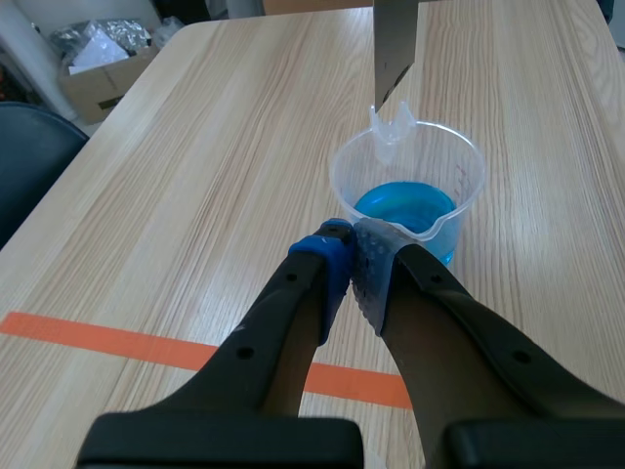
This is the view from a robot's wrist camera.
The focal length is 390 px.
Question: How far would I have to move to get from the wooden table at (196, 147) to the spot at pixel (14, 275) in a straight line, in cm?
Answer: Approximately 21.9 cm.

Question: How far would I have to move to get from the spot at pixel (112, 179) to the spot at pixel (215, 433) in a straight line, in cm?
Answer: Approximately 44.9 cm.

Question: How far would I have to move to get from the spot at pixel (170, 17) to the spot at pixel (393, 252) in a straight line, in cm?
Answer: Approximately 241.5 cm.

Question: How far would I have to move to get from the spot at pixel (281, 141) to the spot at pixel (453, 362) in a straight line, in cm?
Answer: Approximately 37.2 cm.

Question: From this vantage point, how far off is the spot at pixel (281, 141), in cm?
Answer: Its depth is about 41.4 cm.

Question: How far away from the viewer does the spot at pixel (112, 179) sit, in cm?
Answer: The spot at pixel (112, 179) sits about 42.5 cm away.

